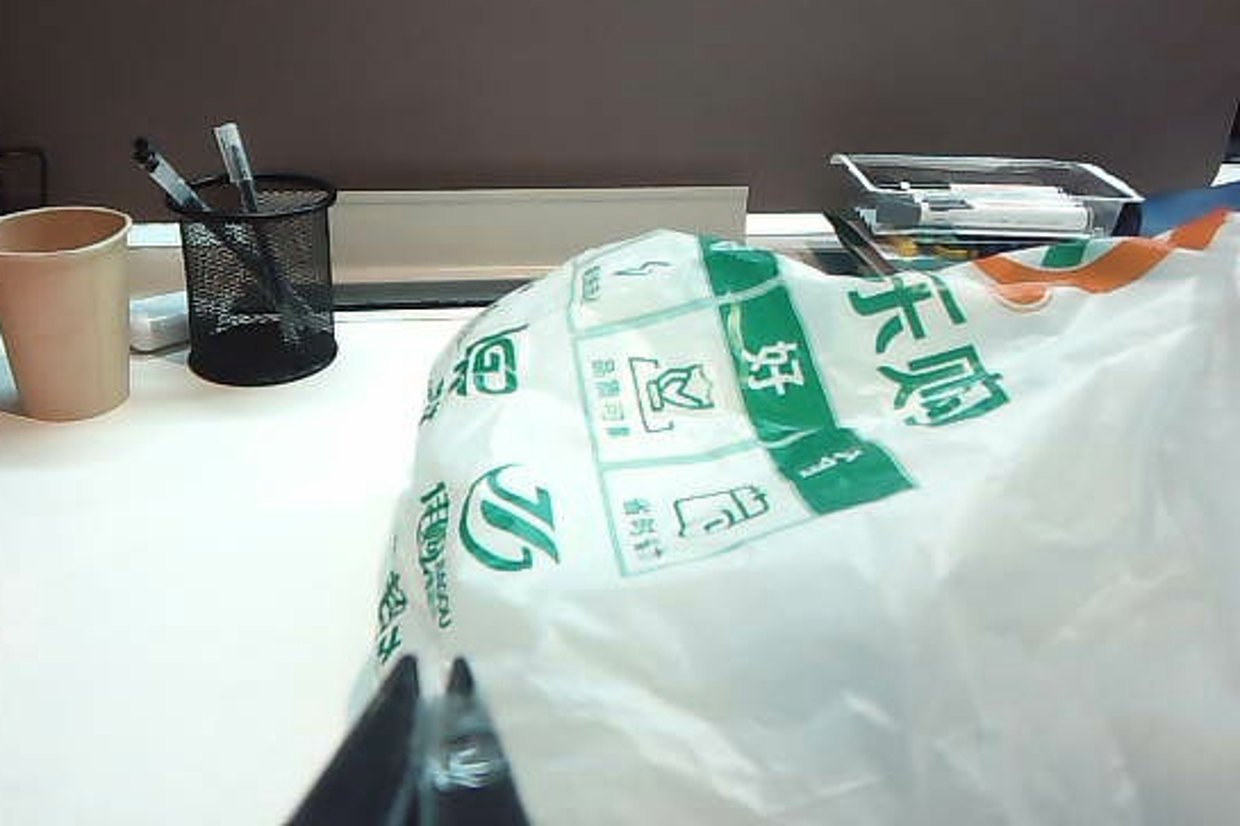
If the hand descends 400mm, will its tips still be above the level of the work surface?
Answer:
no
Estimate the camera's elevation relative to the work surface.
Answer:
260mm
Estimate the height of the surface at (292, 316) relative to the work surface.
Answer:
30mm
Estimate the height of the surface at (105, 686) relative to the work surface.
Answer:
0mm
